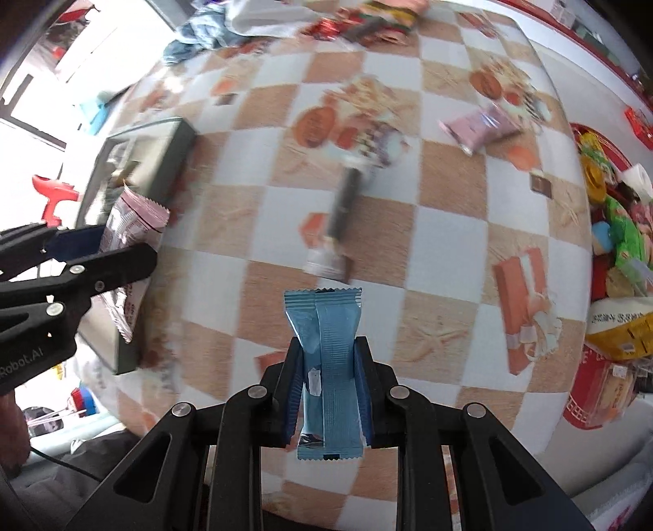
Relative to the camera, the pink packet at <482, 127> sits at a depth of 16.1 cm.
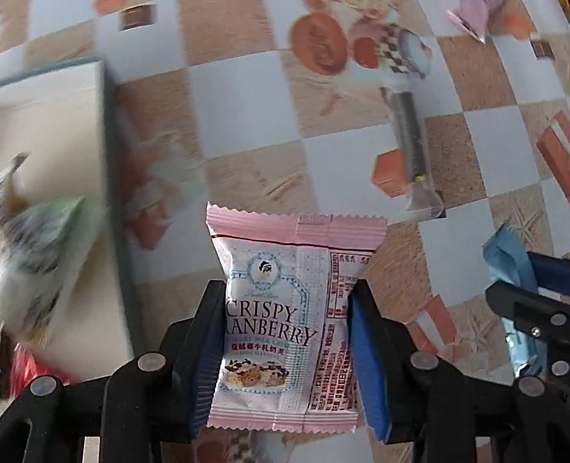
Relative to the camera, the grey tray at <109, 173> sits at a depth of 18.9 cm.
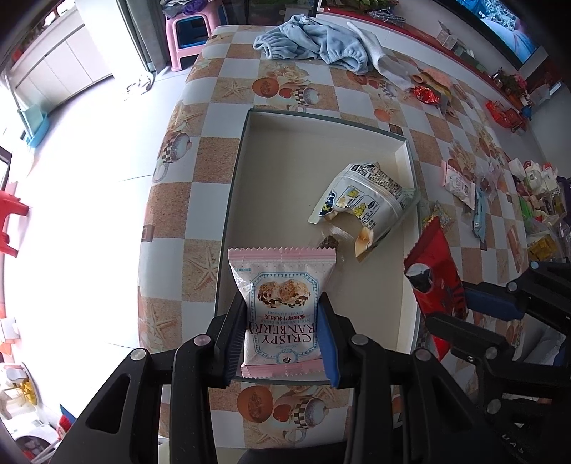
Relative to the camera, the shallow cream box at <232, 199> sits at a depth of 20.5 cm.
